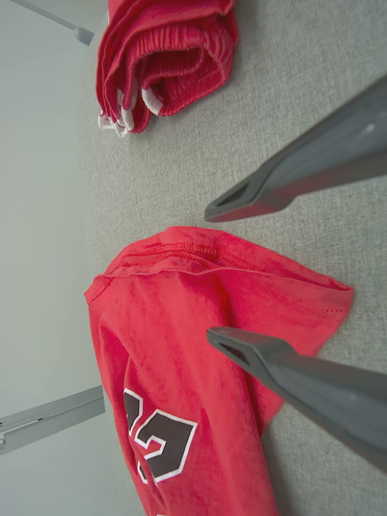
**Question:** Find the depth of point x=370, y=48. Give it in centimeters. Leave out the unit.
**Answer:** 13.0

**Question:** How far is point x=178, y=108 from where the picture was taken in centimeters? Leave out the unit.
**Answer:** 20.9

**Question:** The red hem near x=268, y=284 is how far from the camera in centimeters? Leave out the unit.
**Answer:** 15.2

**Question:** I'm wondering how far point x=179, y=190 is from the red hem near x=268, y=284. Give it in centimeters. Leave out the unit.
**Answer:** 11.0

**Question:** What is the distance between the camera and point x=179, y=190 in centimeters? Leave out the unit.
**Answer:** 21.9

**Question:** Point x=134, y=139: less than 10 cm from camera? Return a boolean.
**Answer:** False

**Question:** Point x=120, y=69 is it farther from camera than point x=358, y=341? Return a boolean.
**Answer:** True

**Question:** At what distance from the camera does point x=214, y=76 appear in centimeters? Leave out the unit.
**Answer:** 18.7

